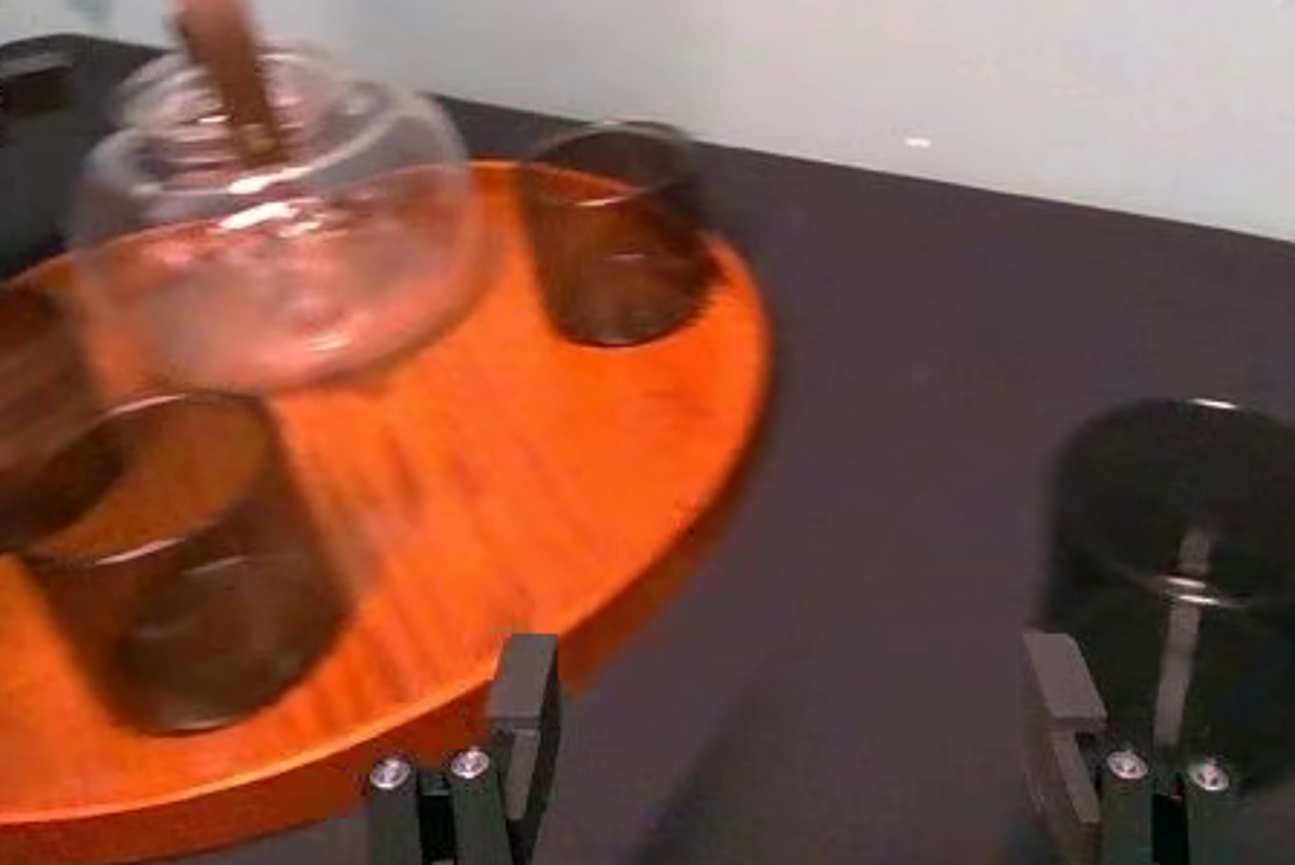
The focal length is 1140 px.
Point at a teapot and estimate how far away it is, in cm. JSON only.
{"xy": [270, 238], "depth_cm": 36.4}
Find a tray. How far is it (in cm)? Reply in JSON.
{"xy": [539, 452], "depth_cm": 35.6}
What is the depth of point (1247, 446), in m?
0.26
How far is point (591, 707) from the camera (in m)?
0.28
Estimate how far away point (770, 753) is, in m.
0.26
